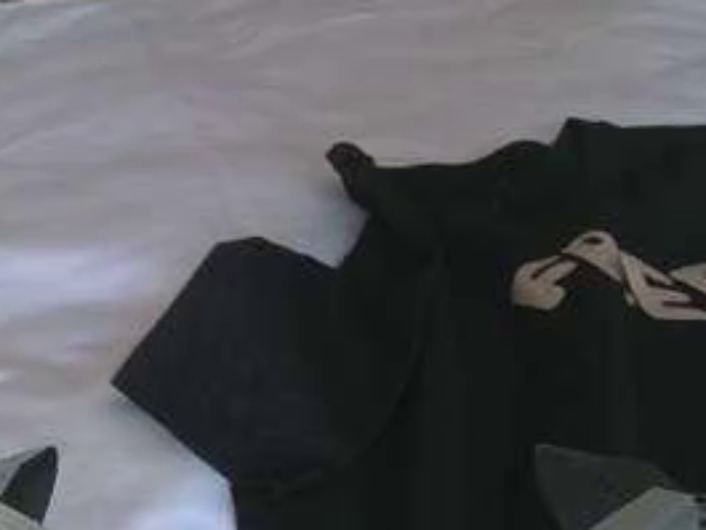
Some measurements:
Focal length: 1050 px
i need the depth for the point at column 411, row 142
approx. 776 mm

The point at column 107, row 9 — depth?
approx. 1479 mm

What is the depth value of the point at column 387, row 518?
approx. 370 mm

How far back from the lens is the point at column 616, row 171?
approx. 691 mm

